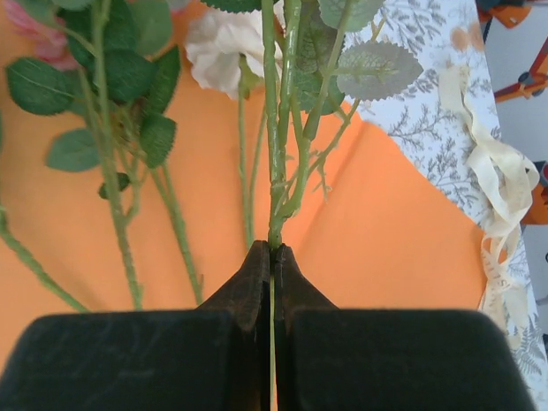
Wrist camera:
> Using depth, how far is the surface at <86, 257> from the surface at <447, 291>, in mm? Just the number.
372
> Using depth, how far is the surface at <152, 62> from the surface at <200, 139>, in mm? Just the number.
77
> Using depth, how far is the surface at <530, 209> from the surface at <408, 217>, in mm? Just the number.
276
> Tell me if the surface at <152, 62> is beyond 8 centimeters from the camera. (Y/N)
Y
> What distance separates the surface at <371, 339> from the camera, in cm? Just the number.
3.2
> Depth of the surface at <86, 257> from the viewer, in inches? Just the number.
9.3
